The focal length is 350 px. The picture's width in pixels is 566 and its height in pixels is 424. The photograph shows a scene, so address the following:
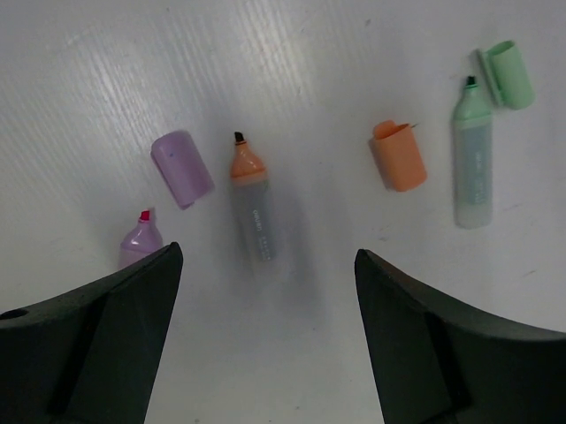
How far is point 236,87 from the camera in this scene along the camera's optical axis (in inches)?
8.06

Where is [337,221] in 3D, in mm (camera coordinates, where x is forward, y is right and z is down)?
(242, 39, 5)

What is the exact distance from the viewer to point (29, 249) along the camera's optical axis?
0.721 feet

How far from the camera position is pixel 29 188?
8.18 inches

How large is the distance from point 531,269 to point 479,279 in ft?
0.150

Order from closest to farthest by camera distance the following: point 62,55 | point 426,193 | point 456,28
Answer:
point 62,55 → point 456,28 → point 426,193

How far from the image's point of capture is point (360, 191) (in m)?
0.237

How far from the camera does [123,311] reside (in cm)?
9.6

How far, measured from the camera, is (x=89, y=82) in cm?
19.4

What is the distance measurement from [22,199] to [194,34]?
0.471ft

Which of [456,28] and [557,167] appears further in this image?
[557,167]

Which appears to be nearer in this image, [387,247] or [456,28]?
[456,28]

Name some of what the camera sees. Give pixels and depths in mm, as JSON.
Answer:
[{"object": "table", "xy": [354, 53], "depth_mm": 208}, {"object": "orange-tipped pen", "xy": [255, 221], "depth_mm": 223}]

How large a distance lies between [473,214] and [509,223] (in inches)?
1.44

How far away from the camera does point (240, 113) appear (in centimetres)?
21.0

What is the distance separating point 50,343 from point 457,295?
28.4 centimetres

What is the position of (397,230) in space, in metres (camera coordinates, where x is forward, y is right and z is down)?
(0.251, 0.084, 0.012)

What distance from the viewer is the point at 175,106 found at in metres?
0.204
